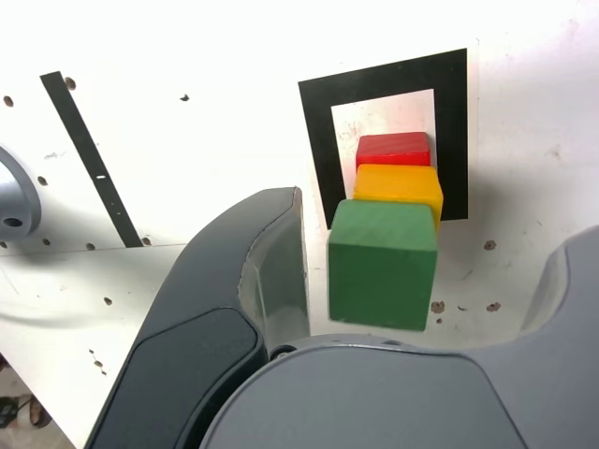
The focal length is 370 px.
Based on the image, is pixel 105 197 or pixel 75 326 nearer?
pixel 105 197

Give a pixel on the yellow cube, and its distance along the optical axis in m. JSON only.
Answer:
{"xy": [398, 183], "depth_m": 0.175}

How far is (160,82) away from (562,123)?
251mm

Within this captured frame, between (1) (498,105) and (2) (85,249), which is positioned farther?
(2) (85,249)

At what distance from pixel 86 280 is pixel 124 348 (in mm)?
96

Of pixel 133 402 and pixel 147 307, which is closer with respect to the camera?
pixel 133 402

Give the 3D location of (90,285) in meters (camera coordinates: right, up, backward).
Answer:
(-0.211, -0.062, -0.370)

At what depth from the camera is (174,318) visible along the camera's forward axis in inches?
2.90

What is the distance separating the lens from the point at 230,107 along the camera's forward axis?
0.806 feet

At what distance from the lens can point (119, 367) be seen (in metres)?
0.43

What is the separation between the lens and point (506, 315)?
0.28 m

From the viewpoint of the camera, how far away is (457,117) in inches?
8.56

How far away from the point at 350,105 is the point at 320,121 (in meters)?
0.02

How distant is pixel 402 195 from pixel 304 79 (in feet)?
0.35

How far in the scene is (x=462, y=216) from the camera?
0.25 metres

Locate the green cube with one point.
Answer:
[381,265]

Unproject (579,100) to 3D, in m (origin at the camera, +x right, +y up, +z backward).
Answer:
(0.156, 0.069, -0.199)

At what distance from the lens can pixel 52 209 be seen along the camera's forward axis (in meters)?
0.33

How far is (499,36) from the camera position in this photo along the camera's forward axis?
193mm

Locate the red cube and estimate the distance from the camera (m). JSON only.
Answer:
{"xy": [392, 148], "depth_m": 0.205}
